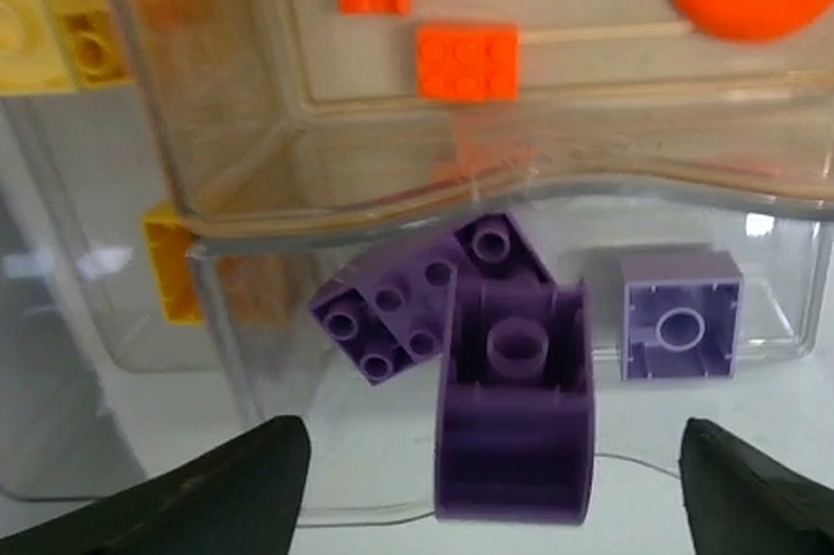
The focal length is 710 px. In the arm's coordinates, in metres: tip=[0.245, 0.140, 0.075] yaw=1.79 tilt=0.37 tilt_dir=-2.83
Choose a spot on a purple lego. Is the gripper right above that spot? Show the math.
Purple lego: at (516, 421)
Where the gripper would land: (491, 421)
Gap right in the image ≈ 0.005 m
Gap up in the image ≈ 0.000 m
Image right, in the arm's axes = (cos(yaw), sin(yaw)) = (cos(1.79), sin(1.79)) = (-0.217, 0.976)
Image up, in the arm's axes = (-sin(yaw), cos(yaw)) = (-0.976, -0.217)
Move = gap right · image right + gap up · image up = 0.005 · (-0.217, 0.976) + 0.000 · (-0.976, -0.217) = (-0.001, 0.005) m
New position = tip + move = (0.245, 0.140) + (-0.001, 0.005) = (0.244, 0.145) m
Length of the move = √((-0.001)² + 0.005²) = 0.005 m
Lined up (within 0.02 m)? 0.005 < 0.02, so yes
